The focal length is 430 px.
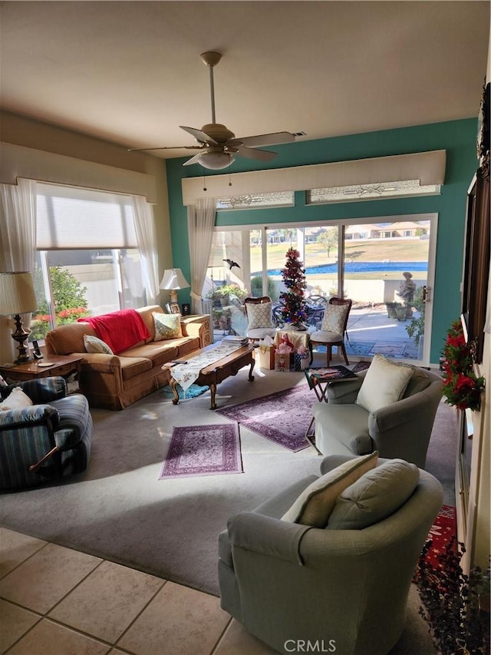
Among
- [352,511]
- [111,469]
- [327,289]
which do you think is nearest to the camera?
[352,511]

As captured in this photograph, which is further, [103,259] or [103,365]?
[103,259]

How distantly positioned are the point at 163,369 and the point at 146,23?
3.37 meters

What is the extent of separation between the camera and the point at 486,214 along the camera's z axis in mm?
2047

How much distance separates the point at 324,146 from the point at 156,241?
9.60 ft

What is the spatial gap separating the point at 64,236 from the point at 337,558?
4936mm

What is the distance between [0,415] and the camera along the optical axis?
307cm

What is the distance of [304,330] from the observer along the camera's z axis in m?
6.23

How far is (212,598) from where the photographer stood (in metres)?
2.17

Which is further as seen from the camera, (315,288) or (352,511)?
(315,288)

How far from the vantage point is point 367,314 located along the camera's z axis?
627 cm

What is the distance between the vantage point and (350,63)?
3.37 m

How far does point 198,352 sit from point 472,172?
160 inches

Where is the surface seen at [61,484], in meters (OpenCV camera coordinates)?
(-1.42, 1.21, 3.29)

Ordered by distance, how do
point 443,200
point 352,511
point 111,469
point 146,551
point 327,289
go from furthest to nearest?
point 327,289 > point 443,200 > point 111,469 > point 146,551 > point 352,511

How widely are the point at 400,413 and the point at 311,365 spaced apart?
3254 mm

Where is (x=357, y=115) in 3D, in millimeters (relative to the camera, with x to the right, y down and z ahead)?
(1276, -2420, 4863)

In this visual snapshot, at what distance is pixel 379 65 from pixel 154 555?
3.91 m

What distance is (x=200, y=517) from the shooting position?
281 centimetres

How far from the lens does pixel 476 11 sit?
2678 millimetres

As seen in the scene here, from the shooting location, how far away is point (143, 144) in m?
6.00

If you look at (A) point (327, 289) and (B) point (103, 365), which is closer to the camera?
(B) point (103, 365)

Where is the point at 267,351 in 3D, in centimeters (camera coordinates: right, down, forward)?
(31, 34, 605)
